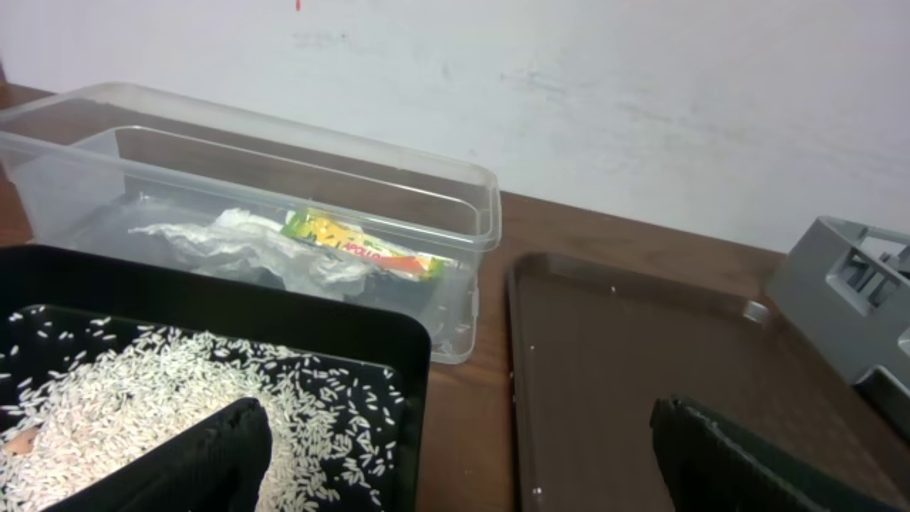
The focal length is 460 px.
For this image, determine the depth of the brown serving tray near (630,339). A rough figure will do. 41 centimetres.
Forward distance along the tool axis, fingertips to the black tray near (83,285)? A rough figure will do. 18 centimetres.
Tell me the sideways distance I'd have to cover to line up with the brown serving tray near (630,339). A rough figure will do. 15 centimetres right.
Is the black tray near (83,285) left or right of the robot hand? Left.
